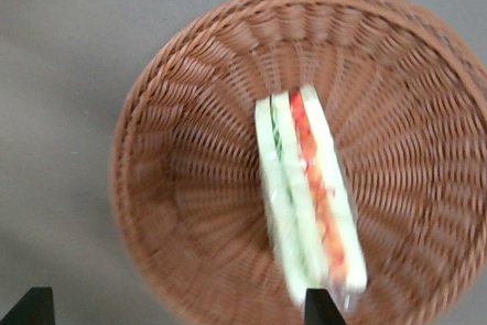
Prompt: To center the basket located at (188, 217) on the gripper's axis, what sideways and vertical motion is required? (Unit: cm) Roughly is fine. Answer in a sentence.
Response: The in-plane displacement from the gripper axis to the basket located at (188, 217) amounts to 1 centimetre to the left and 3 centimetres down.

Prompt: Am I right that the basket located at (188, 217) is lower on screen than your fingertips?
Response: No.

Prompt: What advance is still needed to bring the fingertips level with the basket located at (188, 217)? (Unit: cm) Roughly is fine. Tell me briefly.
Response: 20 centimetres more.

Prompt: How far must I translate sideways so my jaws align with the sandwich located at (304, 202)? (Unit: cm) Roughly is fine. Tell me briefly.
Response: For the sandwich located at (304, 202): 7 centimetres to the right.

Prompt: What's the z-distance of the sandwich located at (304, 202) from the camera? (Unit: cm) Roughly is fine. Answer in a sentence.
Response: That's 28 centimetres.

